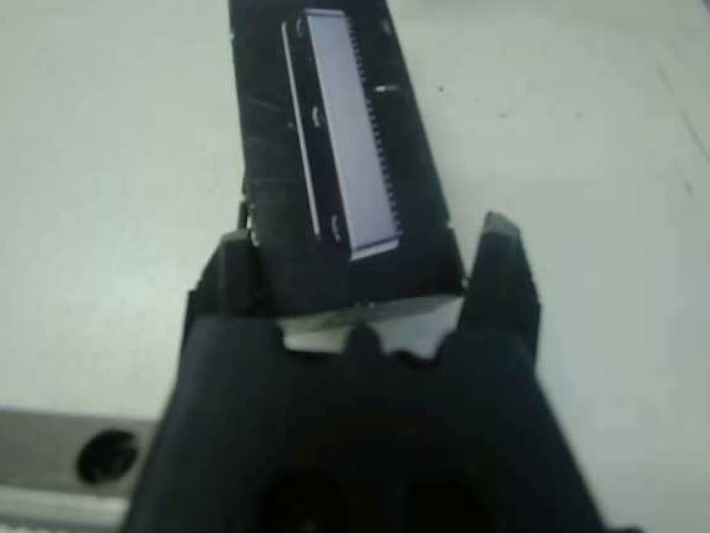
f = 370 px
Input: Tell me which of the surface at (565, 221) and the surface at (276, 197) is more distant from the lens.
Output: the surface at (565, 221)
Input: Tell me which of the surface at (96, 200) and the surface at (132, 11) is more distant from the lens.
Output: the surface at (132, 11)
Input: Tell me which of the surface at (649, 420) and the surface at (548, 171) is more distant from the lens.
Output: the surface at (548, 171)
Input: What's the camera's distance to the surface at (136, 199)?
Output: 138 millimetres
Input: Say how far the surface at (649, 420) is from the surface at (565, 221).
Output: 75 millimetres
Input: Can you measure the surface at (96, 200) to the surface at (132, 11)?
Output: 109 millimetres
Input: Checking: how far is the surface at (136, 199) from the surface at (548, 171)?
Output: 169 millimetres
